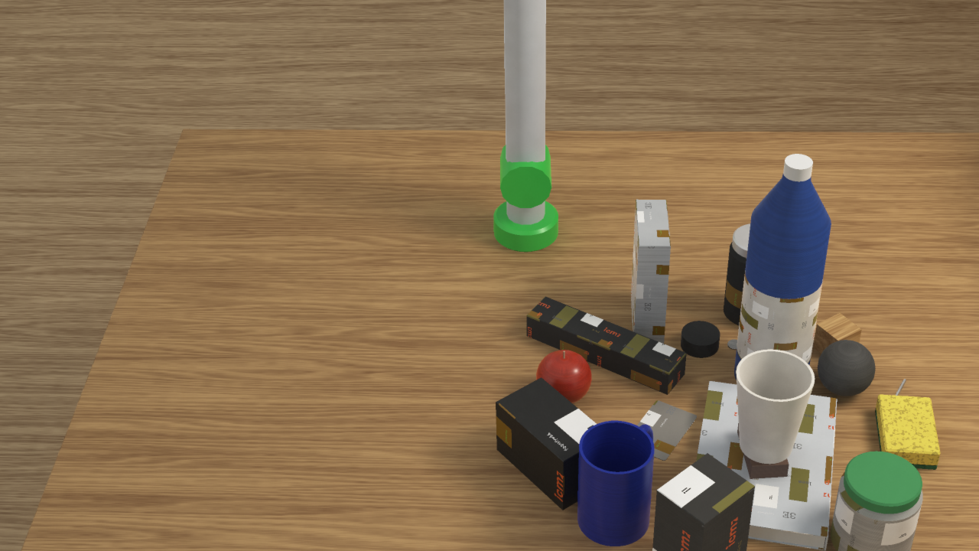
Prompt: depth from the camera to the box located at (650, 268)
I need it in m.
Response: 1.74m.

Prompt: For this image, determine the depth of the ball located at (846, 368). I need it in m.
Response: 1.69m.

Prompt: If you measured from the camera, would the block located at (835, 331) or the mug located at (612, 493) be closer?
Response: The mug.

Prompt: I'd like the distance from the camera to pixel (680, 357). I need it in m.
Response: 1.74m.

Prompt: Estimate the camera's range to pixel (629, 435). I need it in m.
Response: 1.55m.

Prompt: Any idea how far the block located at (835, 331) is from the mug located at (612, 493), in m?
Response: 0.42m.

